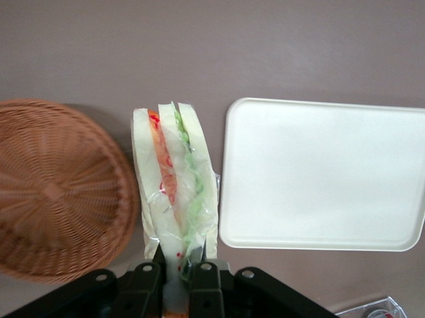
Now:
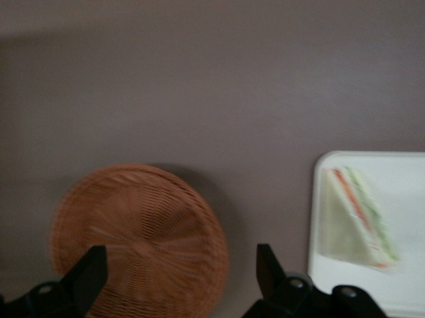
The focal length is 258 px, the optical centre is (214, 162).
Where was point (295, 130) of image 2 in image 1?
[208, 75]
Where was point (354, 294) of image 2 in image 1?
on the gripper
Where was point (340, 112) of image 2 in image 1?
[251, 60]
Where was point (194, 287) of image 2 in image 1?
[108, 230]
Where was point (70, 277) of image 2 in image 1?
on the gripper
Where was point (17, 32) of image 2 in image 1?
out of view
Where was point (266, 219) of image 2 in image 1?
hidden
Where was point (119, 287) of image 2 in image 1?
[30, 234]
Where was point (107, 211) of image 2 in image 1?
[11, 155]
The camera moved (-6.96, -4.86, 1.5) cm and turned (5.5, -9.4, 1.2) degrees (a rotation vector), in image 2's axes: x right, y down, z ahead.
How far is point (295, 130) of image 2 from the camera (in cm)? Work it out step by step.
In image 1: (208, 75)
Lens distortion: small
Without the rotation = (208, 75) rotated by (-5.5, 9.4, -1.2) degrees = (249, 101)
Disparity in x = 249 - 295 = -46 px
Pixels from centre = 249 - 214 = 35 px
Depth = (focal length × move right - pixels from centre × move ahead) / disparity = (258 × (-6.96) - 35 × 1.5) / (-46) = (-1795.68 - 52.5) / (-46) = -1848.18 / (-46) = 40.2 cm
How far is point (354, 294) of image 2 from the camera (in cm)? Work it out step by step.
In image 1: it moves with the camera, so can't triangulate
Estimated depth ≈ 9.4 cm
